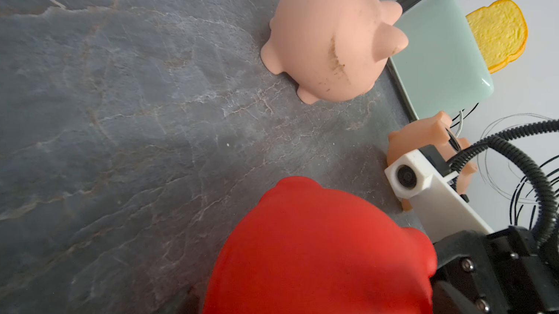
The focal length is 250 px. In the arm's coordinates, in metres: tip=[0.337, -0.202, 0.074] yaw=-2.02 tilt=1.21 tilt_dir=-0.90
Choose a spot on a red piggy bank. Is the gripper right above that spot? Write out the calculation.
Red piggy bank: pixel (318, 280)
Going straight down, the gripper lands at: (313, 288)
Gap right in the image ≈ -0.010 m, after correcting for the viewing angle (in raw pixels, the point is right of the landing spot)
Gap up in the image ≈ 0.001 m
Image right, in the arm's axes = (cos(yaw), sin(yaw)) = (cos(-2.02), sin(-2.02)) = (-0.434, -0.901)
Image up, in the arm's axes = (-sin(yaw), cos(yaw)) = (0.901, -0.434)
Move = gap right × image right + gap up × image up = -0.010 × (-0.434, -0.901) + 0.001 × (0.901, -0.434) = (0.005, 0.009) m
Target = tip + move = (0.337, -0.202) + (0.005, 0.009) = (0.342, -0.193) m
Length of the move = √(0.005² + 0.009²) = 0.010 m
Lined up (within 0.02 m)? 0.010 < 0.02, so yes
